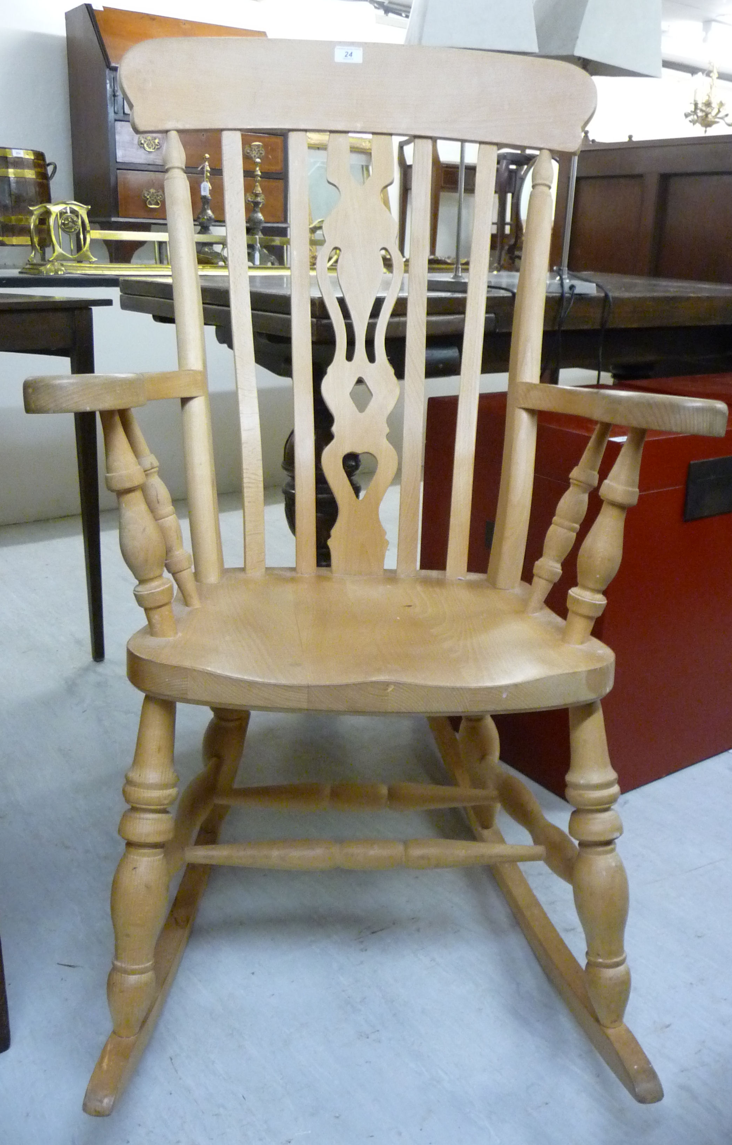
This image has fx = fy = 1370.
- What length does the wooden board near [356, 92] have?
- 0.57 m
- quick check: the pierced central splat near [352, 361] or the shaped wooden seat near [388, 641] closer to cam?
- the shaped wooden seat
- Is the wooden board near [356, 92] farther from the camera than the chair arm rest near [108, 391], or is it the other way around?
- the wooden board
- What's the 3D distance the vertical lath near [192, 362] to the pierced central splat near [352, 361]?
- 0.22 m
